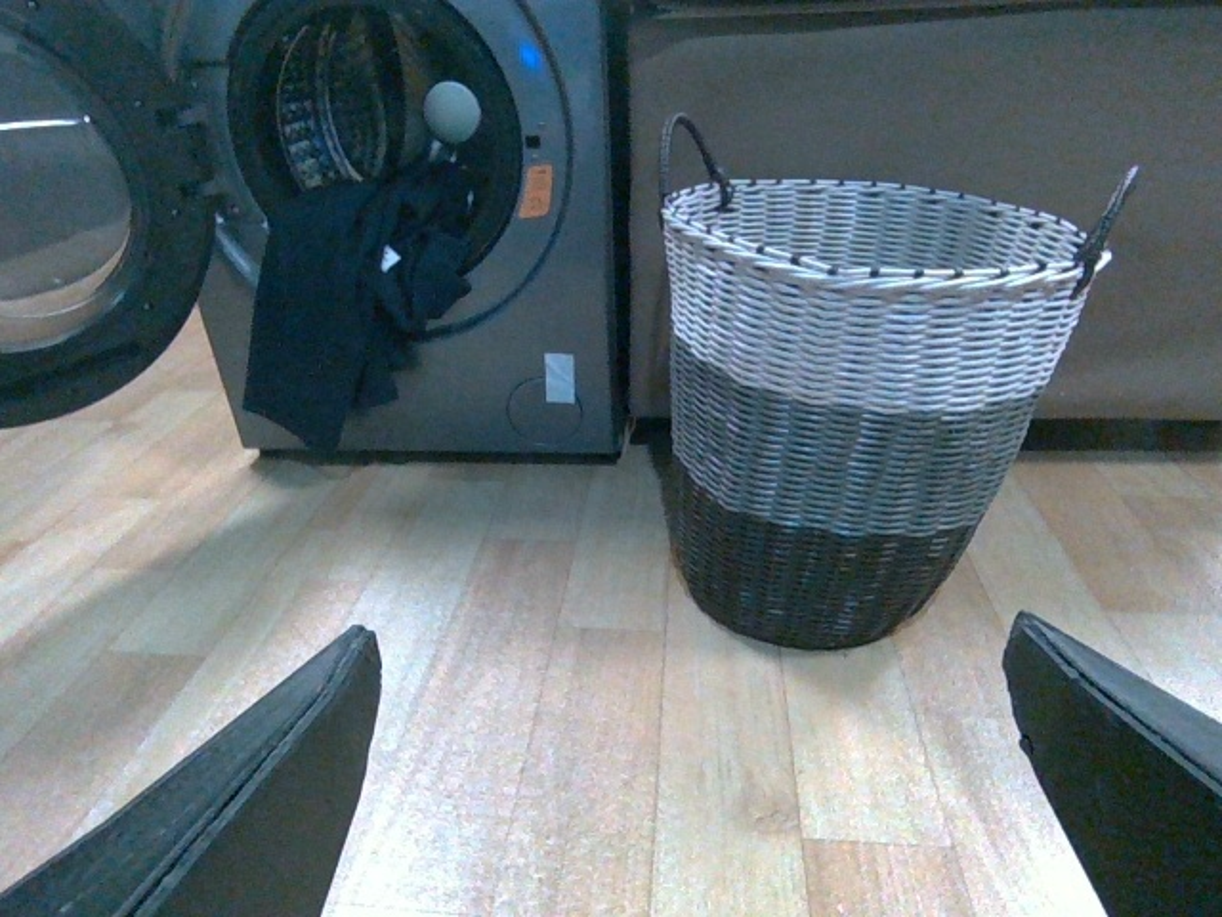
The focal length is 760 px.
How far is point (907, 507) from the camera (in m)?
0.715
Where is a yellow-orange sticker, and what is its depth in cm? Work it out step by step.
Position in the image: (537, 201)
Endpoints: (534, 216), (540, 165)
Size in pixels = √((540 − 534)² + (216 − 165)²) = 51 px
Real size ≈ 6.2 cm
Distance from the camera = focal length × real size / size in pixels = 760 × 6.2 / 51 = 92.4 cm
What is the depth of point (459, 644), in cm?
83.9
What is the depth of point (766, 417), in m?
0.701
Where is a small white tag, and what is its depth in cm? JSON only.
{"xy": [554, 371], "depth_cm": 107.8}
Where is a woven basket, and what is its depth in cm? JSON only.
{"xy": [829, 411], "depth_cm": 67.5}
